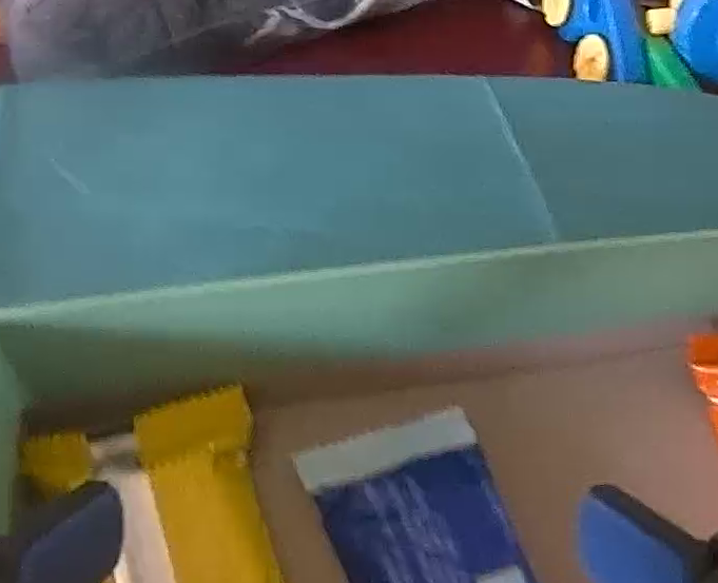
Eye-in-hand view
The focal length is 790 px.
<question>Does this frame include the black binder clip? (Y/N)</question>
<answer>N.</answer>
